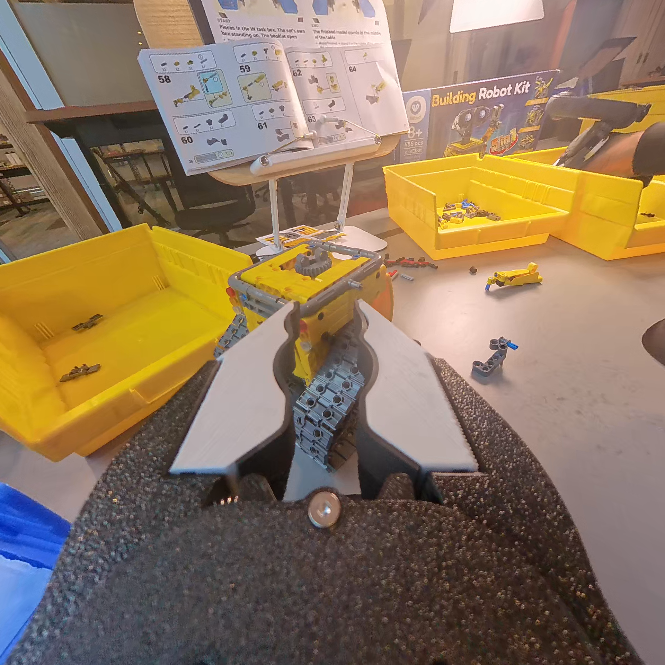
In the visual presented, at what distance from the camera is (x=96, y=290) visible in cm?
40.6

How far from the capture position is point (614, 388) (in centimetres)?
23.1

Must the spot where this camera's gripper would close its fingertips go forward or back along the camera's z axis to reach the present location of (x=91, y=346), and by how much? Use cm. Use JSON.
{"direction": "forward", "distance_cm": 20.2}

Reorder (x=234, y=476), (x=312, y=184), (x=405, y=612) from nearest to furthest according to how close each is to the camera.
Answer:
1. (x=405, y=612)
2. (x=234, y=476)
3. (x=312, y=184)

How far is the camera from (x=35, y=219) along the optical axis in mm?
4229

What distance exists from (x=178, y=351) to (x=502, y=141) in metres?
0.783

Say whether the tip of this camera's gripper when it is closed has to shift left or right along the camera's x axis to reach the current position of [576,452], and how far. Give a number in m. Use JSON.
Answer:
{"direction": "right", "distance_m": 0.170}

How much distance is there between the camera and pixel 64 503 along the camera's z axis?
20.7 cm

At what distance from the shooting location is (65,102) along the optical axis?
2526mm

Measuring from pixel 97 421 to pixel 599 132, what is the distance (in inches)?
29.19

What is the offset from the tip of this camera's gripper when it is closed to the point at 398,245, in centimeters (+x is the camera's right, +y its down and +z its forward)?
(12.3, -14.8, 36.6)

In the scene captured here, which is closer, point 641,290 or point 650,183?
point 641,290

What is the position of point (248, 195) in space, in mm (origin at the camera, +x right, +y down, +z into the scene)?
(-634, -1035, 2114)

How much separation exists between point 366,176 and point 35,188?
636.8 cm

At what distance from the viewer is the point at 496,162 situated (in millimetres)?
548

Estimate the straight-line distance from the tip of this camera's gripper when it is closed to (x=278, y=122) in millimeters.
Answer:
346

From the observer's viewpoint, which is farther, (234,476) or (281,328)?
(281,328)

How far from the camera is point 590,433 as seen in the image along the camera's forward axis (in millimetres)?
205

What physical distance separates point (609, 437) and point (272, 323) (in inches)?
9.94

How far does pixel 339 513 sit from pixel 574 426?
0.795 ft

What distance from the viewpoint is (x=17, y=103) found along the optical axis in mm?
1576

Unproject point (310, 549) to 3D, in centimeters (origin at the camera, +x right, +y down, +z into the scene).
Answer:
(-0.4, 3.6, 4.7)

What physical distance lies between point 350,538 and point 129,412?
249 mm

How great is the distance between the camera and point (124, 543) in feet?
0.166

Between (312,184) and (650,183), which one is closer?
(650,183)

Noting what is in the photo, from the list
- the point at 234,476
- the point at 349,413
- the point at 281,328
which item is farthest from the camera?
the point at 349,413

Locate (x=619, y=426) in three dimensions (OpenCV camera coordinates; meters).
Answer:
(0.212, 0.069, 0.206)
